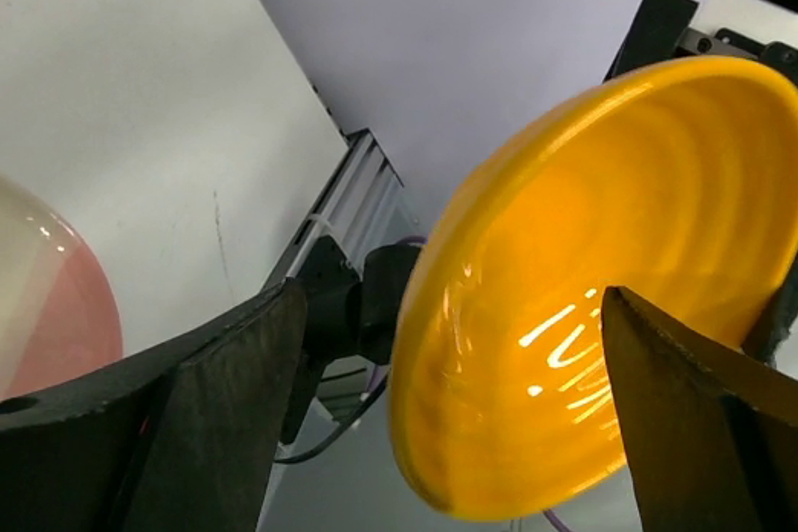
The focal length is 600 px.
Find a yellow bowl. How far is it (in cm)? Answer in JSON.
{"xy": [665, 185], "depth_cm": 16.8}
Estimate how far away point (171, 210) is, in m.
0.441
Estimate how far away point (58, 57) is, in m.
0.385
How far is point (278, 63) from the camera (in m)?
0.611
